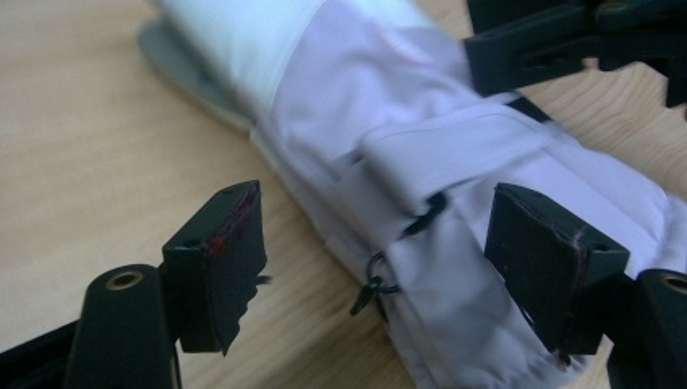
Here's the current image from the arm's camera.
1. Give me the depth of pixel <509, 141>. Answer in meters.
0.102
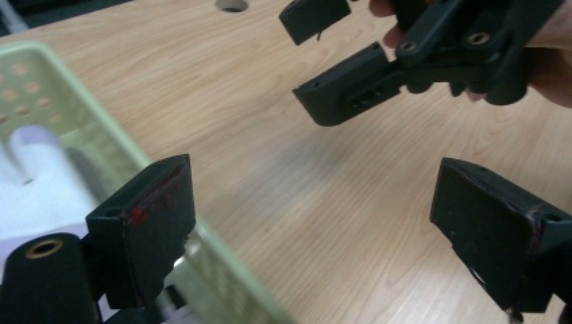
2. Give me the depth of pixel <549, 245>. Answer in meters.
0.062
